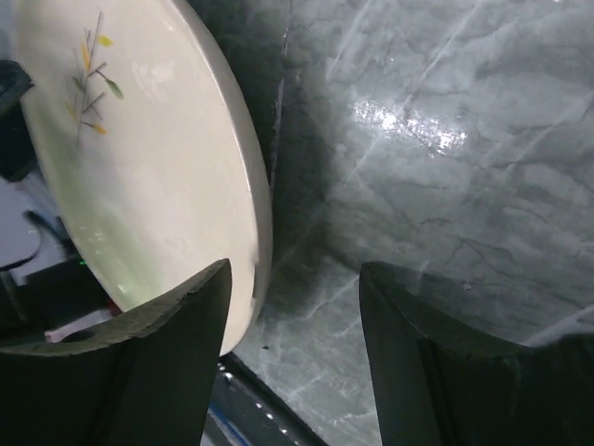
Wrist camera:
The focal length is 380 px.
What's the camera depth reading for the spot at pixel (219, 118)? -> 15.2 centimeters, roughly.
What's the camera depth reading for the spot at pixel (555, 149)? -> 9.2 centimeters, roughly.
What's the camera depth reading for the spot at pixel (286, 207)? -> 17.2 centimeters, roughly.
